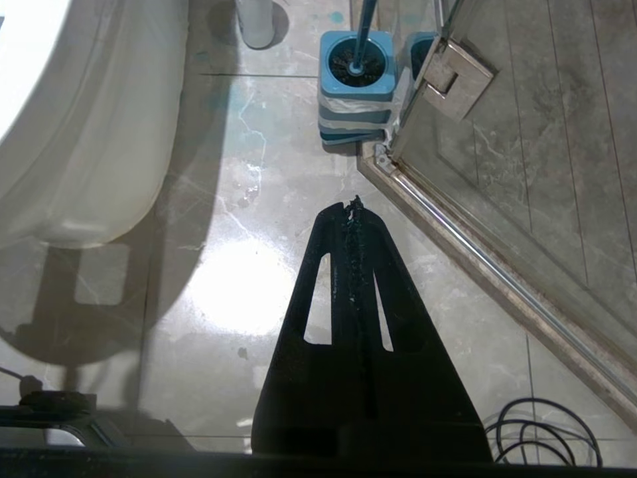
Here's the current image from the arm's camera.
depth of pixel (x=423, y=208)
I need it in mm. 632 millimeters
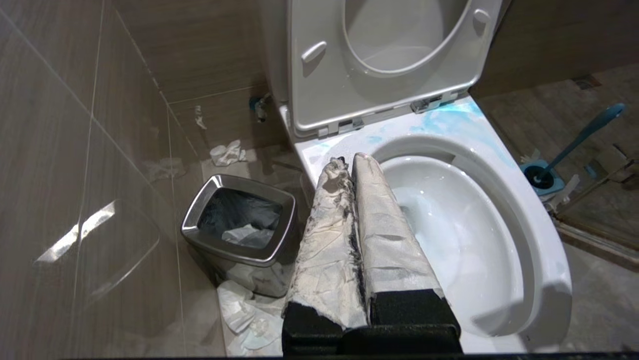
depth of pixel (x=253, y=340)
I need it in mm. 888 millimeters
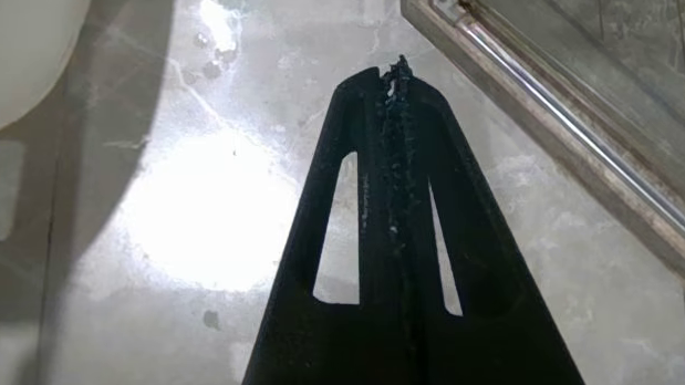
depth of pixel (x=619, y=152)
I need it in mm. 625 millimeters
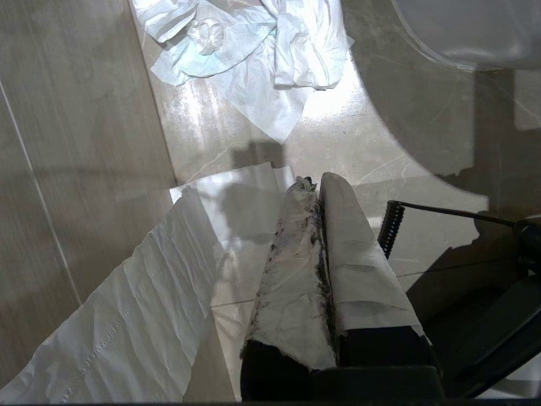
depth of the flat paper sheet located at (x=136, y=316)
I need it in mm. 236 millimeters
